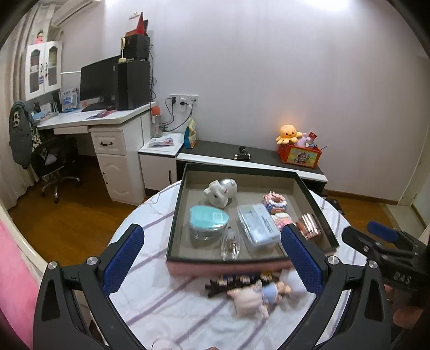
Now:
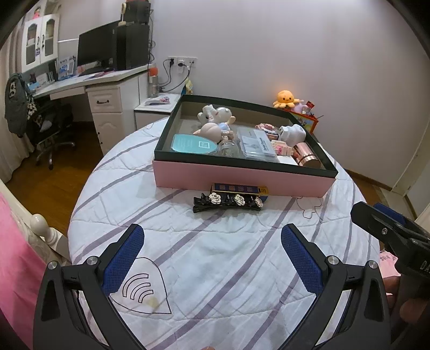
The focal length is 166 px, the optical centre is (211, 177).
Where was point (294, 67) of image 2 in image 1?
[295, 99]
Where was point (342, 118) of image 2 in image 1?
[345, 143]
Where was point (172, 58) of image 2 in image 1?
[174, 97]
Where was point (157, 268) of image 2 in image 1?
[179, 346]
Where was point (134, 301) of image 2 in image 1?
out of view
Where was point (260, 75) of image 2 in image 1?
[261, 111]
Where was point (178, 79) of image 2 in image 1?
[181, 118]
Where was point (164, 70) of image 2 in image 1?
[166, 108]
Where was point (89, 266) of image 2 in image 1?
on the gripper
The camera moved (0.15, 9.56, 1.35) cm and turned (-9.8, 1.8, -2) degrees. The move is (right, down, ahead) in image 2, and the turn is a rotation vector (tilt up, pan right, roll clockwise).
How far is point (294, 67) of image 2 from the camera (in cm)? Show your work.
In image 1: (295, 99)
Lens distortion: too large to triangulate
Depth ≈ 101.0 cm
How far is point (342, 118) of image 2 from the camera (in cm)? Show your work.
In image 1: (345, 143)
Lens distortion: too large to triangulate
Depth ≈ 118.7 cm
